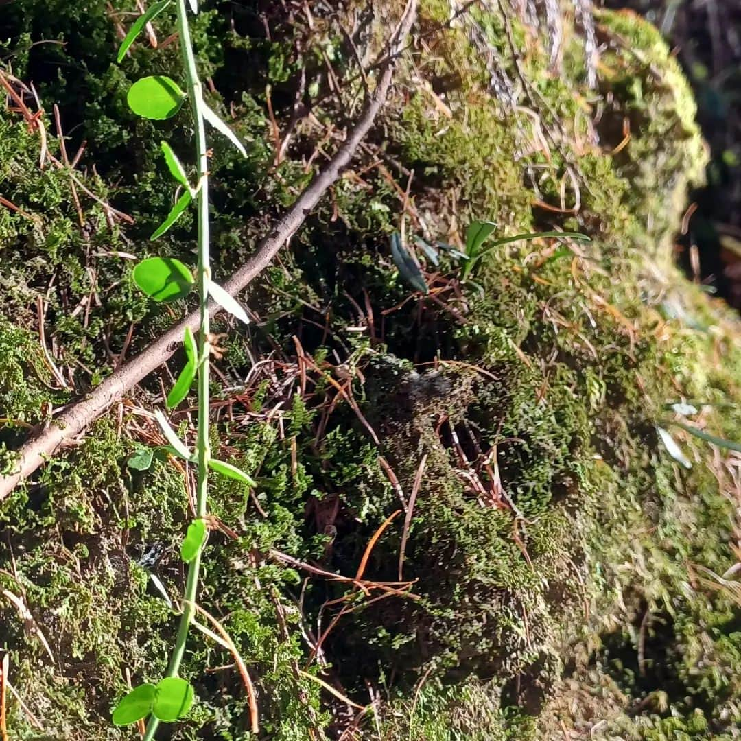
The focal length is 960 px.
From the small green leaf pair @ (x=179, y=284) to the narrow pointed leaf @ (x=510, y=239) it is 11 cm.
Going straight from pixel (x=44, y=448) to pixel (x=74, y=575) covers 3 cm.
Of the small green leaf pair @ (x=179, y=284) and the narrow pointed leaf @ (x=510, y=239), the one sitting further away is the narrow pointed leaf.
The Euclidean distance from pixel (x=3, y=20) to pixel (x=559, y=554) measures 21 cm.
